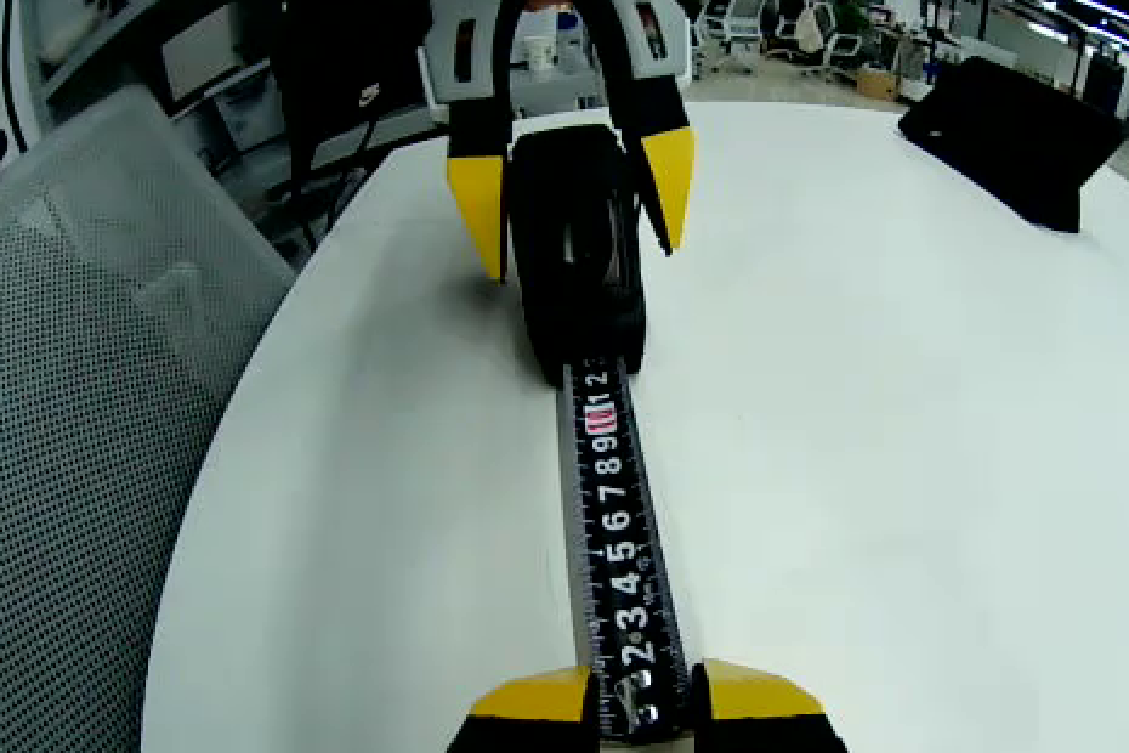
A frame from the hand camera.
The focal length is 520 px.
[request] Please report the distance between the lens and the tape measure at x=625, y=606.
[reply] 13.0 centimeters
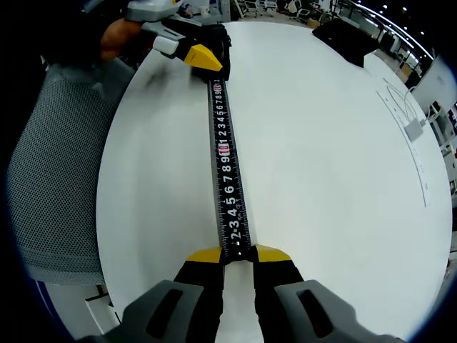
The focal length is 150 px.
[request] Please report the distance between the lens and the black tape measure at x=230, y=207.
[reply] 12.4 centimeters
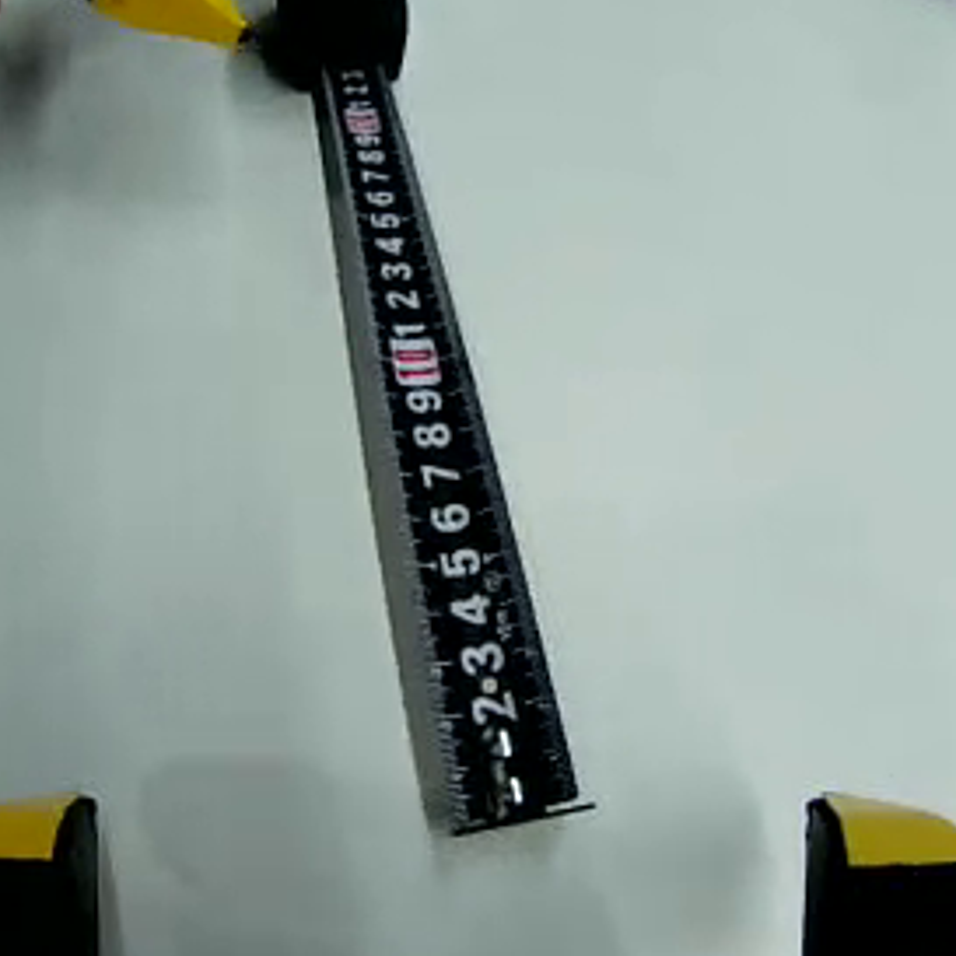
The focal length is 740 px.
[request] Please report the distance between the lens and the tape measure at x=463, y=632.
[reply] 13.9 centimeters
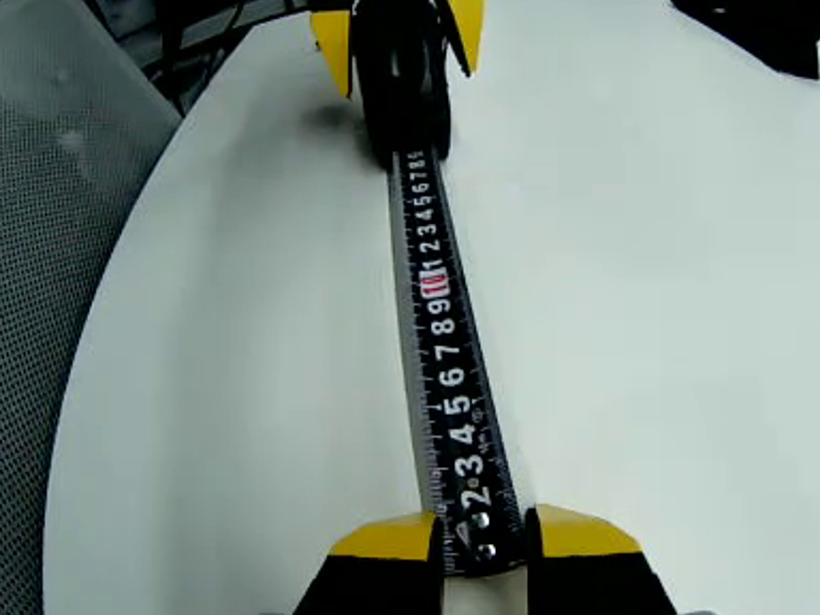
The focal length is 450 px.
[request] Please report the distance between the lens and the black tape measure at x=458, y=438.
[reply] 13.3 centimeters
